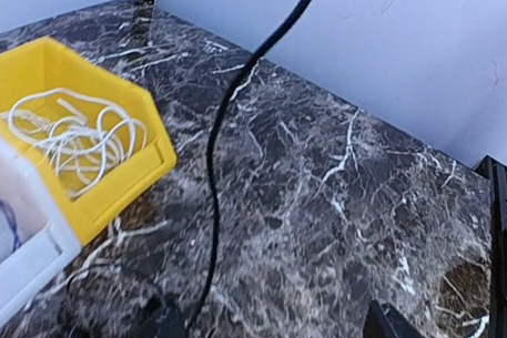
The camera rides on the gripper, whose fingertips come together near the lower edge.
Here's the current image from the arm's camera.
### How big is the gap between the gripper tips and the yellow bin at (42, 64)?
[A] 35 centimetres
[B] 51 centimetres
A

